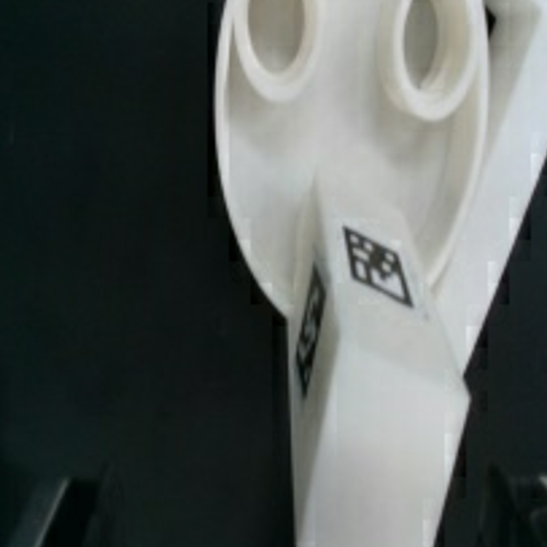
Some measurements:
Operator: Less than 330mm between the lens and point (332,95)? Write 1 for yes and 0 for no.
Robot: 1
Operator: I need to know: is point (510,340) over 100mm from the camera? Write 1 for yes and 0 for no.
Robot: 1
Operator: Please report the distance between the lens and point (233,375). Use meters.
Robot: 0.198m
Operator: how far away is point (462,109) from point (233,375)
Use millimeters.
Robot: 117mm
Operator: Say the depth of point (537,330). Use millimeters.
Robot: 204mm
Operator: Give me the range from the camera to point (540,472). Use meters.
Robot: 0.216m
